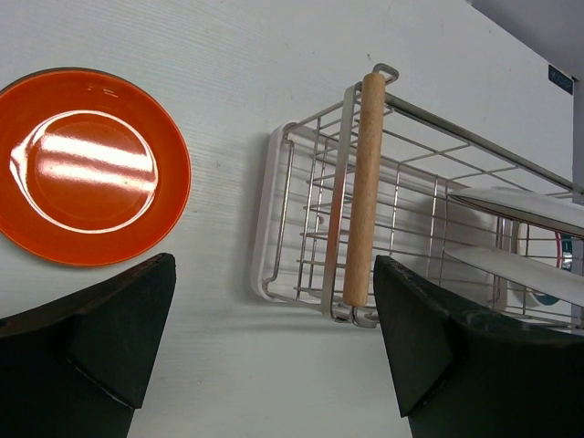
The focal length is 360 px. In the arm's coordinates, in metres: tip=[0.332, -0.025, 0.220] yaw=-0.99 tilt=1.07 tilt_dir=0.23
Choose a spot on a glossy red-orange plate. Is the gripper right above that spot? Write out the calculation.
Glossy red-orange plate: pixel (96, 166)
Spot straight below the gripper: (161, 257)
Error right in the image ≈ -0.056 m
Error up in the image ≈ 0.075 m
Image right, in the arm's axes = (cos(yaw), sin(yaw)) = (cos(-0.99), sin(-0.99)) = (0.549, -0.836)
Image up, in the arm's axes = (-sin(yaw), cos(yaw)) = (0.836, 0.549)
Move = error right × image right + error up × image up = -0.056 × (0.549, -0.836) + 0.075 × (0.836, 0.549) = (0.032, 0.088) m
New position = tip + move = (0.332, -0.025) + (0.032, 0.088) = (0.364, 0.063) m
Length of the move = √(0.032² + 0.088²) = 0.094 m
Lined up (within 0.02 m)? 0.094 ≥ 0.02, so no
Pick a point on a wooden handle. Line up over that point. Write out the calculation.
Wooden handle: pixel (361, 227)
Spot straight below the gripper: (161, 257)
Error right in the image ≈ 0.077 m
Error up in the image ≈ 0.019 m
Image right, in the arm's axes = (cos(yaw), sin(yaw)) = (cos(-0.99), sin(-0.99)) = (0.549, -0.836)
Image up, in the arm's axes = (-sin(yaw), cos(yaw)) = (0.836, 0.549)
Move = error right × image right + error up × image up = 0.077 × (0.549, -0.836) + 0.019 × (0.836, 0.549) = (0.058, -0.054) m
New position = tip + move = (0.332, -0.025) + (0.058, -0.054) = (0.390, -0.079) m
Length of the move = √(0.058² + (-0.054)²) = 0.079 m
Lined up already (within 0.02 m)? 0.079 ≥ 0.02, so no
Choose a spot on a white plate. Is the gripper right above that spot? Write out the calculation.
White plate: pixel (534, 274)
Spot straight below the gripper: (161, 257)
Error right in the image ≈ 0.321 m
Error up in the image ≈ -0.018 m
Image right, in the arm's axes = (cos(yaw), sin(yaw)) = (cos(-0.99), sin(-0.99)) = (0.549, -0.836)
Image up, in the arm's axes = (-sin(yaw), cos(yaw)) = (0.836, 0.549)
Move = error right × image right + error up × image up = 0.321 × (0.549, -0.836) + (-0.018) × (0.836, 0.549) = (0.161, -0.278) m
New position = tip + move = (0.332, -0.025) + (0.161, -0.278) = (0.493, -0.303) m
Length of the move = √(0.161² + (-0.278)²) = 0.321 m
Lined up (within 0.02 m)? 0.321 ≥ 0.02, so no
